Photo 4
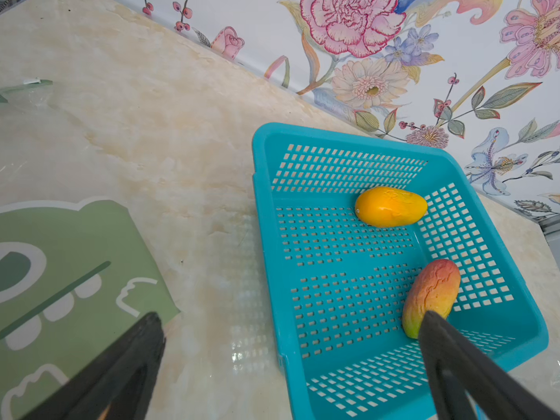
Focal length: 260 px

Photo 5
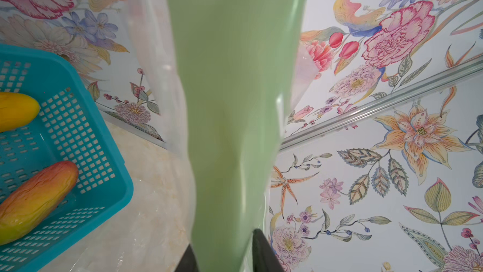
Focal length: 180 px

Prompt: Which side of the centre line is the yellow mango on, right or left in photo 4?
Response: Right

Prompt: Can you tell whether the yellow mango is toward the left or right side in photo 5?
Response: Left

